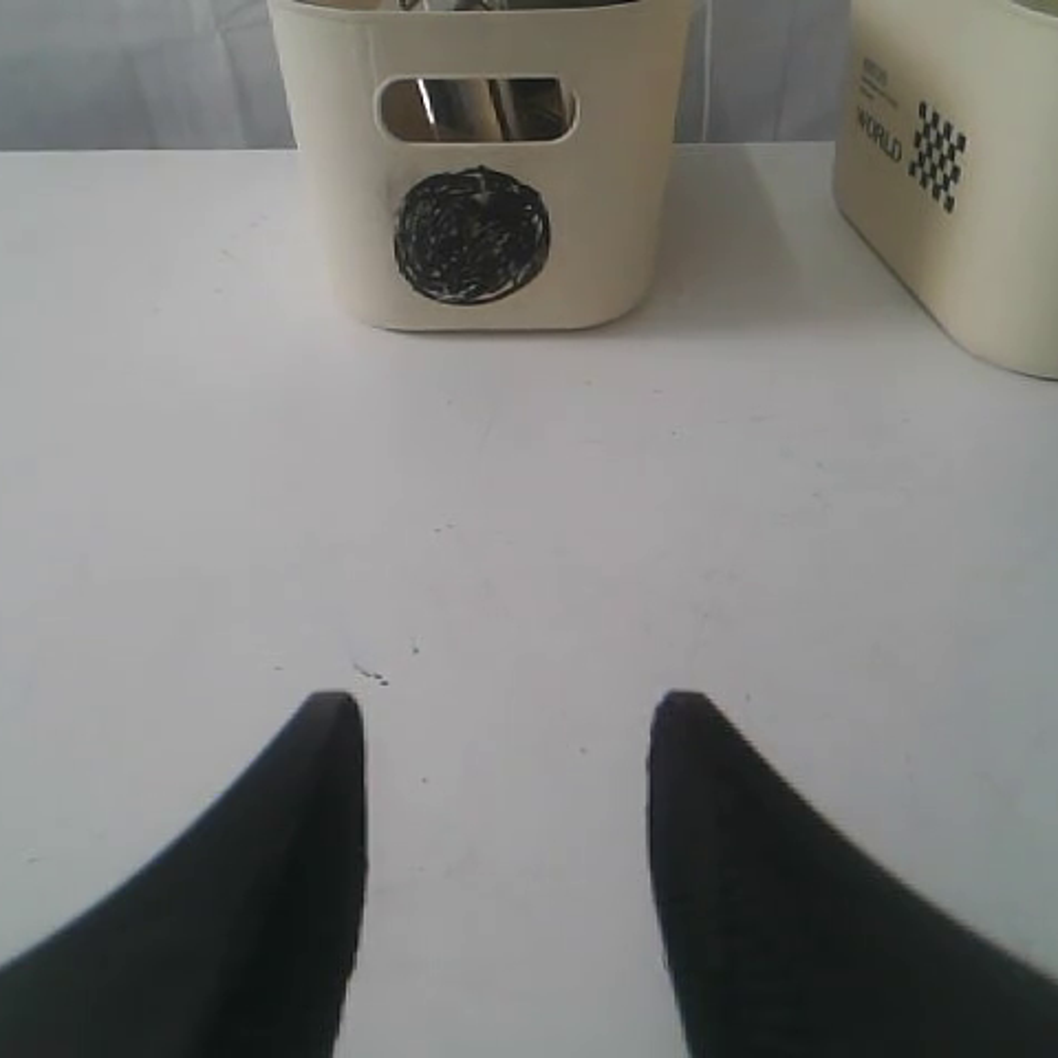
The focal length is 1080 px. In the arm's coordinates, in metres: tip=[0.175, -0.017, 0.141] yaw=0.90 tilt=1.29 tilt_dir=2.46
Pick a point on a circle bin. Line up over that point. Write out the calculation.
Circle bin: pixel (532, 232)
Going straight down, the gripper lands: below the picture
Offset right in the picture ≈ 0.017 m
Offset up in the picture ≈ 0.354 m
Picture right, in the arm's axes = (cos(yaw), sin(yaw)) = (cos(0.90), sin(0.90)) = (0.622, 0.783)
Picture up, in the arm's axes = (-sin(yaw), cos(yaw)) = (-0.783, 0.622)
Move = offset right · picture right + offset up · picture up = 0.017 · (0.622, 0.783) + 0.354 · (-0.783, 0.622) = (-0.267, 0.233) m
New position = tip + move = (0.175, -0.017) + (-0.267, 0.233) = (-0.092, 0.216) m
Distance to move = √((-0.267)² + 0.233²) = 0.354 m
Lined up before moving (within 0.02 m)? 0.354 ≥ 0.02, so no
